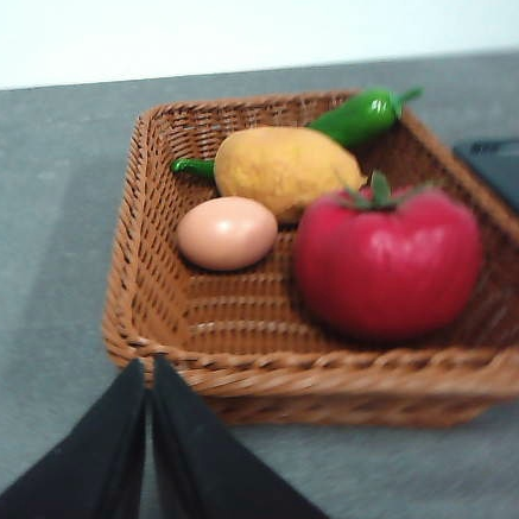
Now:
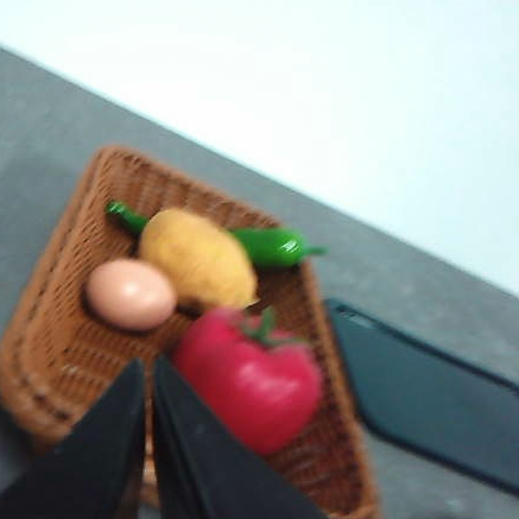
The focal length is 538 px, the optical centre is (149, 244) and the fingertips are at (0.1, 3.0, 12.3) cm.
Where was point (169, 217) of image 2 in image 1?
[232, 143]
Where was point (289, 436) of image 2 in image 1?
[463, 291]
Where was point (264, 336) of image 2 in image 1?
[382, 200]
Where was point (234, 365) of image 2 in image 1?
[360, 242]
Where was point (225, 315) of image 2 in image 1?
[328, 199]
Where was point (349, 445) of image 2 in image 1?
out of view
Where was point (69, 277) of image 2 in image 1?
[155, 243]
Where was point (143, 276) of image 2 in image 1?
[229, 210]
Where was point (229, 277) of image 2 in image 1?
[322, 167]
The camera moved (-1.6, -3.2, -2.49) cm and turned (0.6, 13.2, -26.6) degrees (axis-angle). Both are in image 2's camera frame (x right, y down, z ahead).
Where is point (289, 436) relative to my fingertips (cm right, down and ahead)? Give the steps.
Match in image 1: (463, 291)
Lens distortion: small
With the camera's turn undone = (463, 291) rotated by (-0.6, -13.2, 26.6) degrees = (270, 389)
Disparity in y = 389 − 436 = -47 px
Pixels from centre = 389 − 244 = 145 px
Depth = (focal length × move down − pixels from centre × move ahead) ÷ disparity = (538 × (-3.2) − 145 × (-2.49)) ÷ (-47) = (-1721.6 − (-361.05)) ÷ (-47) = -1360.55 ÷ (-47) = 28.9 cm
Right of the camera = (x − centre x) × depth ÷ focal length = (289 − 149) × 28.9 ÷ 538 = 7.5 cm
Down from the camera = (y − centre y) × depth ÷ focal length = (436 − 244) × 28.9 ÷ 538 = 10.3 cm
Offset = (right, down, depth) − fingertips = (7.5, 10.3, 28.9) − (0.1, 3.0, 12.3) = (7.4, 7.3, 16.6) cm
Between the fingers? no
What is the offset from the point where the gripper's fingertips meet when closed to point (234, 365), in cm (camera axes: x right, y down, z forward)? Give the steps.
Match in image 1: (360, 242)
Lens distortion: small
With the camera's turn undone = (360, 242) rotated by (-0.6, -13.2, 26.6) degrees = (210, 309)
Disparity in y = 309 − 365 = -56 px
Pixels from centre = 309 − 244 = 65 px
Depth = (focal length × move down − pixels from centre × move ahead) ÷ disparity = (538 × (-3.2) − 65 × (-2.49)) ÷ (-56) = (-1721.6 − (-161.85)) ÷ (-56) = -1559.75 ÷ (-56) = 27.9 cm
Right of the camera = (x − centre x) × depth ÷ focal length = (234 − 149) × 27.9 ÷ 538 = 4.4 cm
Down from the camera = (y − centre y) × depth ÷ focal length = (365 − 244) × 27.9 ÷ 538 = 6.3 cm
Offset = (right, down, depth) − fingertips = (4.4, 6.3, 27.9) − (0.1, 3.0, 12.3) = (4.3, 3.3, 15.6) cm
Between the fingers? no
